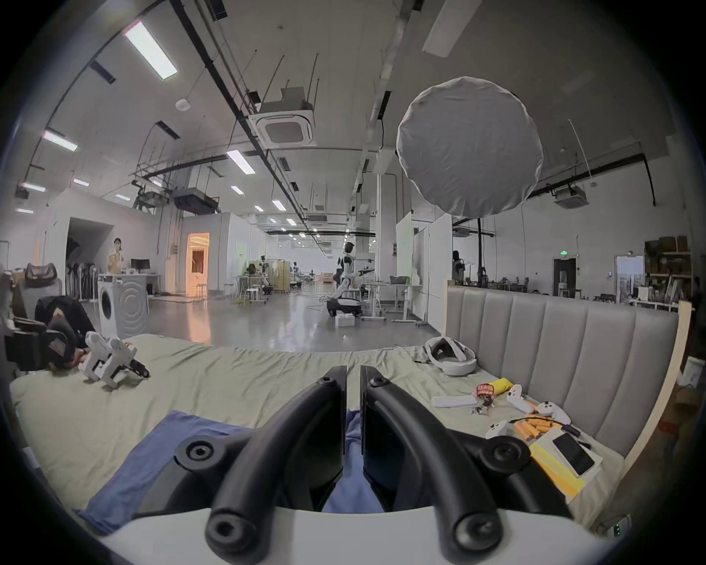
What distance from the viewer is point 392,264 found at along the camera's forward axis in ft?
19.327

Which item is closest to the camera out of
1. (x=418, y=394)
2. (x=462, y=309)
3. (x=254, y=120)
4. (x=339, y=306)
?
(x=418, y=394)

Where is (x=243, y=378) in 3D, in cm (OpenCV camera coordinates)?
(-41.9, 36.4, 67.7)

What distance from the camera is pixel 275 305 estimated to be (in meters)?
5.279

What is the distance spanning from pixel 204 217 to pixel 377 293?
6.573 meters

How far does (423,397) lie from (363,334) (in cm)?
257.5

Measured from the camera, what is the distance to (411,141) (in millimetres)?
951

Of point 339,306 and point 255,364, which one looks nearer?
point 255,364

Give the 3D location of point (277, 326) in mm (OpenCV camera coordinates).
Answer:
(-1315, 750, 3446)

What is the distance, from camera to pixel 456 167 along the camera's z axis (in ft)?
3.111

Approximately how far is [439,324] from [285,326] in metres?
2.525

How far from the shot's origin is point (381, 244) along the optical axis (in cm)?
598.1

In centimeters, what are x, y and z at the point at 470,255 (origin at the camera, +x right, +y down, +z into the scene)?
(492.7, -115.8, 788.0)

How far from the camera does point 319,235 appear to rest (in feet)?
23.748

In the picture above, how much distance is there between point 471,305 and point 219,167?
774.4cm

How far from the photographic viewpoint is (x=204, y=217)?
605.6 centimetres

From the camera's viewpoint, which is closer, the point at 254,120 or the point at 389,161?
the point at 254,120

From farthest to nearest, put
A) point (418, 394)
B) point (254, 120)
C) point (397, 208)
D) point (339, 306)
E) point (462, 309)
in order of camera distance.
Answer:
point (397, 208), point (339, 306), point (254, 120), point (462, 309), point (418, 394)

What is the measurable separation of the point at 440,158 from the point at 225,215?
7.378m

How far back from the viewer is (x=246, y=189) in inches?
257.44

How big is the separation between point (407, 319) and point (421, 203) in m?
4.356

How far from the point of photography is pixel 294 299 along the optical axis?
628.3 centimetres
